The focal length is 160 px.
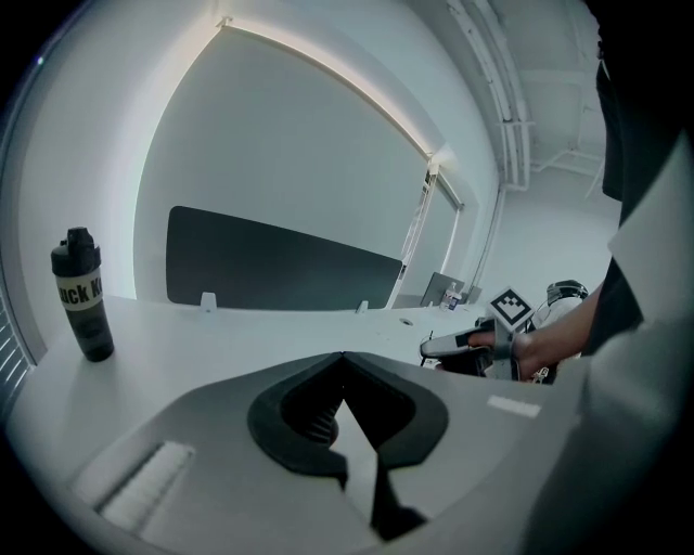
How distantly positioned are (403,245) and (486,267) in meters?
2.150

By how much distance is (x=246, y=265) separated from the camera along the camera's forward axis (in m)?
0.380

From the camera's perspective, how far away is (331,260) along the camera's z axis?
510mm

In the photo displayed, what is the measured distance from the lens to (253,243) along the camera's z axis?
14.57 inches

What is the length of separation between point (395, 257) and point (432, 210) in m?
0.551

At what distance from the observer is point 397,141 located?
703 millimetres

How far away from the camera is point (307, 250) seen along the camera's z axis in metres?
0.455

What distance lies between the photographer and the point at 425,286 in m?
1.436

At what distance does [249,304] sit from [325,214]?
43.9 cm

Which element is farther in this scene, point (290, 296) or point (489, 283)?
point (489, 283)

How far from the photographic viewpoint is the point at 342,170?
60.7 centimetres

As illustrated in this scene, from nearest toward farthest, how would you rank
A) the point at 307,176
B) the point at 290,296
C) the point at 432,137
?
the point at 290,296
the point at 307,176
the point at 432,137

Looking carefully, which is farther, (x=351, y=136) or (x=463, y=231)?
(x=463, y=231)

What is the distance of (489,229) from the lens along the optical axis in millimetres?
1929

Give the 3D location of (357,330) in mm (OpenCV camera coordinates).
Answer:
(46, 187, 537)

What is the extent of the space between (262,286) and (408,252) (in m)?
0.992

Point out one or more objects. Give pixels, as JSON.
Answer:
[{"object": "bottle", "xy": [81, 295]}]

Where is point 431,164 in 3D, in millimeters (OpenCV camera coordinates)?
(643, -818, 989)
